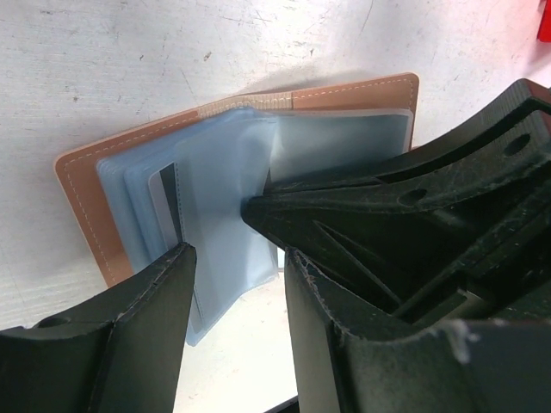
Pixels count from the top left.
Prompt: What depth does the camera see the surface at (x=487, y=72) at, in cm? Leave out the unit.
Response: 28.1

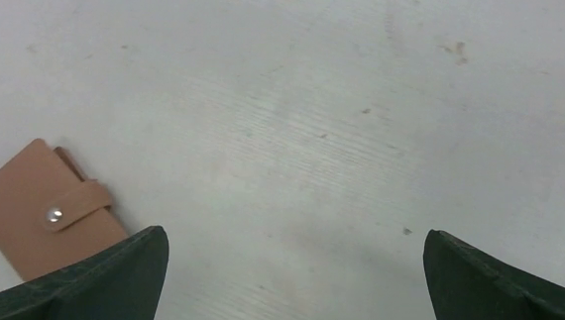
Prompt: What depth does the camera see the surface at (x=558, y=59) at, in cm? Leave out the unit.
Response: 28.5

